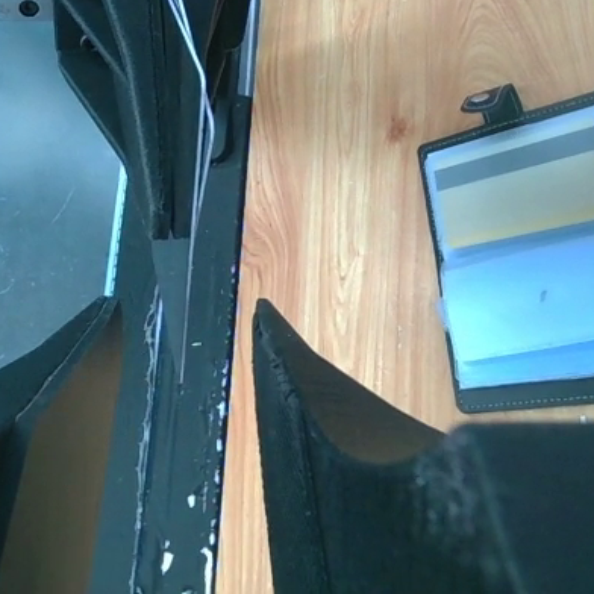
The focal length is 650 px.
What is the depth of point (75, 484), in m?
0.104
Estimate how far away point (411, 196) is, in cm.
39.9
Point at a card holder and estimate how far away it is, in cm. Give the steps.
Pixel: (555, 305)
Opposite edges: (523, 110), (575, 404)
Apparent size = √((575 − 523)² + (404 − 110)²) = 299 px
Real size ≈ 15.9 cm
Depth = focal length × real size ÷ apparent size = 650 × 15.9 ÷ 299 = 34.6 cm
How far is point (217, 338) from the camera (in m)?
0.460
